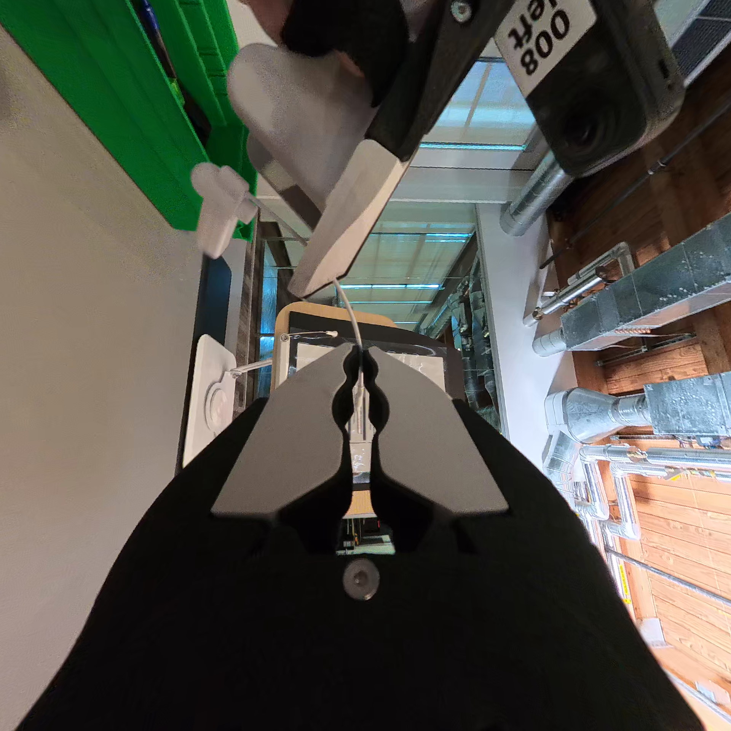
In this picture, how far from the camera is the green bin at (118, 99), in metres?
0.253 metres
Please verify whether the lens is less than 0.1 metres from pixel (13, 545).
no
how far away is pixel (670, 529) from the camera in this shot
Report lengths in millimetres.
2400 millimetres
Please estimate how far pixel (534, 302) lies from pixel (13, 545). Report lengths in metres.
3.618 metres
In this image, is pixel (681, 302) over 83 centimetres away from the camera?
yes
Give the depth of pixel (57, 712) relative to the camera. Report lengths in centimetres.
4.0 centimetres
